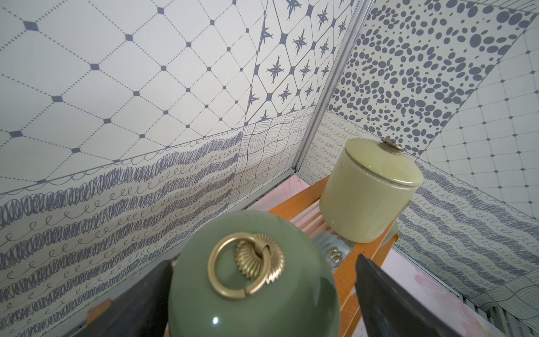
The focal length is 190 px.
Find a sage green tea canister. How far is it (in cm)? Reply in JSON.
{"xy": [375, 180], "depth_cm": 17.2}
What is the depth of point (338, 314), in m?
0.086
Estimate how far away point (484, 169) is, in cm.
48.4
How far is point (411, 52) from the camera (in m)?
0.510
